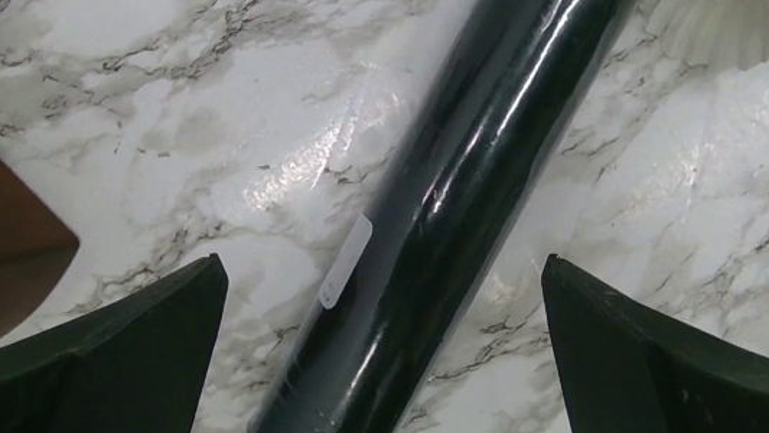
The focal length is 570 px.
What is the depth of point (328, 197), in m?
0.299
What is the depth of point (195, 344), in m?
0.131
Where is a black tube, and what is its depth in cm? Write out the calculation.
Position in the image: (535, 41)
Edges: (419, 121), (531, 183)
Apparent span = √((531 - 419)² + (183 - 121)²) = 128 px
Actual span ≈ 5.6 cm
Distance from the camera = focal length × actual span / apparent span = 570 × 5.6 / 128 = 24.9 cm
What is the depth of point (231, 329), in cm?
30.7
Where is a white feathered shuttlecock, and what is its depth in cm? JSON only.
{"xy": [717, 2], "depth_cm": 27.2}
